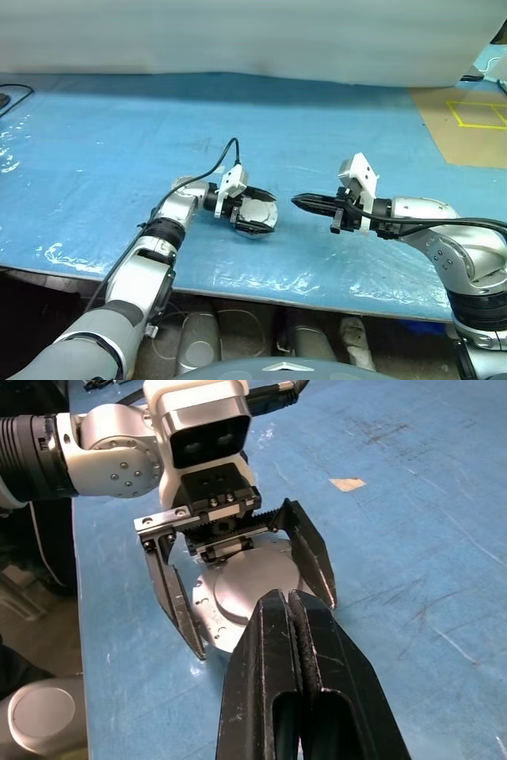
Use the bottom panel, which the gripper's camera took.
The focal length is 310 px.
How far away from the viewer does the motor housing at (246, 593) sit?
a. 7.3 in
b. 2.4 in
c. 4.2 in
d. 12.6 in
a. 7.3 in
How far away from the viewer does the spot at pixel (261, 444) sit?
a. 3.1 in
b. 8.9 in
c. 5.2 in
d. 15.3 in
d. 15.3 in
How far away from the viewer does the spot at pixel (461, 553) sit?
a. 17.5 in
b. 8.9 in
b. 8.9 in
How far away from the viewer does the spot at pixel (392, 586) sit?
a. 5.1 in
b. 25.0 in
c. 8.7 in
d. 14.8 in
c. 8.7 in
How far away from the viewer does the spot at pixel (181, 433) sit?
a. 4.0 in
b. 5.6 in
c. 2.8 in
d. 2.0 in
b. 5.6 in
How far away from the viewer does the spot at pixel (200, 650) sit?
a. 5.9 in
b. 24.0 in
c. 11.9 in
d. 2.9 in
a. 5.9 in
